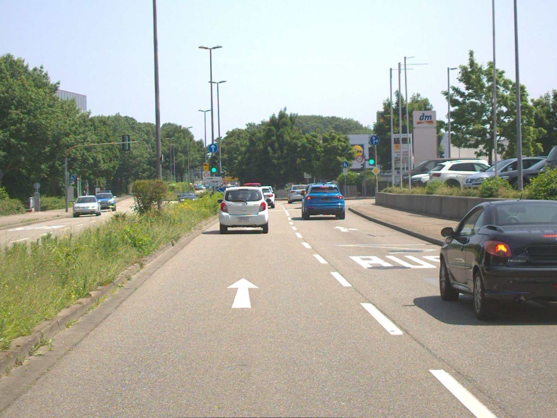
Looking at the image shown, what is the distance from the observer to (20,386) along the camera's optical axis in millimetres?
9088

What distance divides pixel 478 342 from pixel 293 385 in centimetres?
329

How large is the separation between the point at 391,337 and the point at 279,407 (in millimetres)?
4097

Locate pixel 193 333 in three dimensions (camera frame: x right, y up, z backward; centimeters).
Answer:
(-89, -129, -1247)

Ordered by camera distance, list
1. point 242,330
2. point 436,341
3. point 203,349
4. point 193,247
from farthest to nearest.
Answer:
1. point 193,247
2. point 242,330
3. point 436,341
4. point 203,349

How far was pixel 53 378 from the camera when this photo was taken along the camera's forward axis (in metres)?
9.43

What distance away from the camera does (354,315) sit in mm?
14474

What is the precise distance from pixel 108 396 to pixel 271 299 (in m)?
7.58

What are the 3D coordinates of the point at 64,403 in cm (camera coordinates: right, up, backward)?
(-150, -135, -833)

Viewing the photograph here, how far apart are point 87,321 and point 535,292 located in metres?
4.95

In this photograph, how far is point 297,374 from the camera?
988cm

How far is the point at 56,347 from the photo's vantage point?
11.1 m

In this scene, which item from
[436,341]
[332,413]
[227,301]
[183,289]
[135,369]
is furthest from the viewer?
[183,289]

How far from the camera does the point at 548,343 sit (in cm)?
1176

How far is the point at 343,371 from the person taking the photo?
9.89m

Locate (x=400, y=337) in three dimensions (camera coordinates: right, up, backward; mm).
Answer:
(1253, -1311, -12318)

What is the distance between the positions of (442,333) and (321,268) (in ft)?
32.2

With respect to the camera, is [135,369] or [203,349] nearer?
[135,369]

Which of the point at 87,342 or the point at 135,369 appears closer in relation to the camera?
the point at 135,369

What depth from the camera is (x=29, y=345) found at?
34.9 ft

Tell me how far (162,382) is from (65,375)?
0.83m

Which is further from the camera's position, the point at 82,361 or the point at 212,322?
the point at 212,322

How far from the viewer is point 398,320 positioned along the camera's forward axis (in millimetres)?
13837
